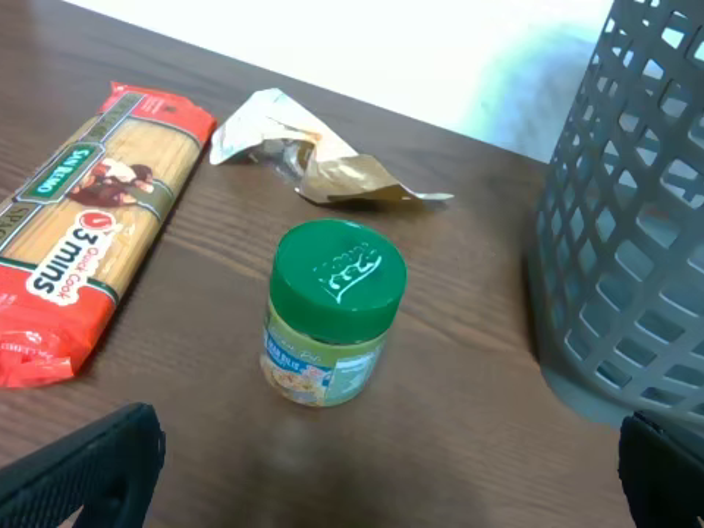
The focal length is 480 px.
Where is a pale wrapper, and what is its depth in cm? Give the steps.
Pixel: (272, 126)
Edges: (228, 120), (439, 200)
Size in the image = sqrt((439 - 228)^2 + (200 - 120)^2) = 226 px
Physical size: about 20.0 cm
Distance from the camera = focal length * physical size / size in the image = 480 * 20.0 / 226 = 42.5 cm
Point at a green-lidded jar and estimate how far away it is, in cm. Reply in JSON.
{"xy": [339, 269], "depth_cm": 22.7}
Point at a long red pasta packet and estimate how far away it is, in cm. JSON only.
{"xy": [21, 295], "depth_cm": 23.3}
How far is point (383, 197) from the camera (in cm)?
39.9
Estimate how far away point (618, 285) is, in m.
0.259
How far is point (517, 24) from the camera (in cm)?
52.6
